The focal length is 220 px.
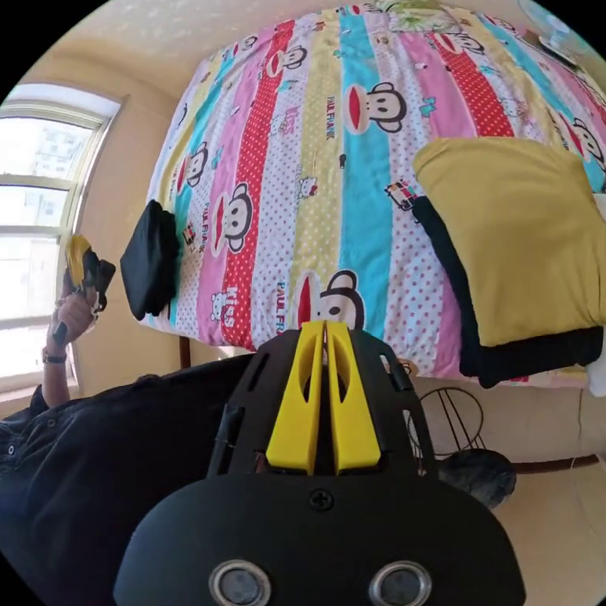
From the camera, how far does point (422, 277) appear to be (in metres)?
0.335

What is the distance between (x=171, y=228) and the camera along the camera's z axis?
62.8 centimetres

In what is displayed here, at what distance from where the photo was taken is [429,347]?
32.2 centimetres

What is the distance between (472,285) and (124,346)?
5.237ft

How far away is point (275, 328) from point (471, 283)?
0.349 metres

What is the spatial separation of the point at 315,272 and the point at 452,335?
269 mm

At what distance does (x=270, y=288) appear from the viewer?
0.452 meters

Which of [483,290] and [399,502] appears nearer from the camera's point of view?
[399,502]

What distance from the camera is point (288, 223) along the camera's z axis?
44.8cm

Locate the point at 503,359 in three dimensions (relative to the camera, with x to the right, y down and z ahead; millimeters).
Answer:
(234, 59, 183)

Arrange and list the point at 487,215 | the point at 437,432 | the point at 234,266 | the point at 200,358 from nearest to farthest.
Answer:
the point at 487,215 < the point at 234,266 < the point at 437,432 < the point at 200,358

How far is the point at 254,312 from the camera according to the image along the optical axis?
0.468 meters

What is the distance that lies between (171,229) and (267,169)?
1.225 ft

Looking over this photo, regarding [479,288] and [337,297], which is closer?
[479,288]

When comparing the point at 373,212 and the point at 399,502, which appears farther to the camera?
the point at 373,212

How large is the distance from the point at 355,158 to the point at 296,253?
0.234 m

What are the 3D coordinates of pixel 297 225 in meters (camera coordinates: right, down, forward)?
(-0.012, -0.157, 0.437)

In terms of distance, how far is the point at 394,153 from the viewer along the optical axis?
14.31 inches

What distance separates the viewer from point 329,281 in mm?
401

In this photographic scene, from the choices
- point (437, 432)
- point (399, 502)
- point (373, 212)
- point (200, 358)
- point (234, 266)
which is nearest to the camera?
point (399, 502)

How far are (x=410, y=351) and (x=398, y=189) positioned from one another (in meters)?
0.297

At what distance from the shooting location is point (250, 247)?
492mm

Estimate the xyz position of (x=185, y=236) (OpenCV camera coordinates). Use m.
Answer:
(-0.360, -0.213, 0.618)
